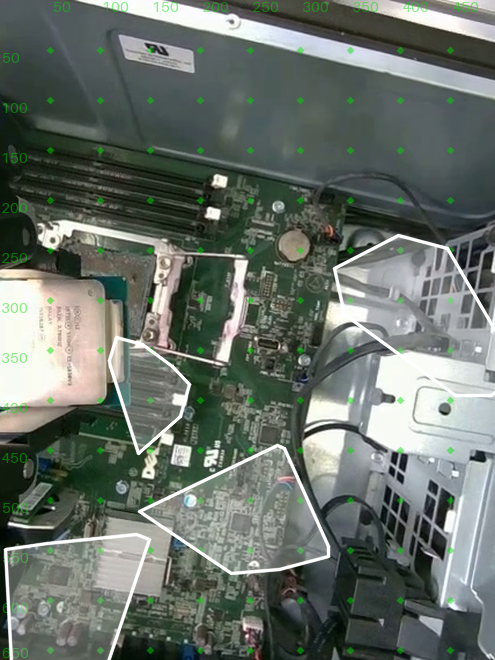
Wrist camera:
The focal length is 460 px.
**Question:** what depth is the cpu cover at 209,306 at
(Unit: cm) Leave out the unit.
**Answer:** 29.3

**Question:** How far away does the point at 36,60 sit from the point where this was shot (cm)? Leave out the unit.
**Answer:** 20.8

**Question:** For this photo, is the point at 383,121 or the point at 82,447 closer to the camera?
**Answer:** point at 383,121

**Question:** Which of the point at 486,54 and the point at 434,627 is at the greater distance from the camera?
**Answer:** point at 434,627

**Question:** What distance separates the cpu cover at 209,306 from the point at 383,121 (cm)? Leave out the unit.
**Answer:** 14.9

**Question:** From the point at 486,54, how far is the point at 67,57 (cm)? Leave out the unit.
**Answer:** 16.9

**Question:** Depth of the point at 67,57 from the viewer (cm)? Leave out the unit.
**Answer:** 19.7

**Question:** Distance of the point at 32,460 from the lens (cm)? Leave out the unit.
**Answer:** 11.5

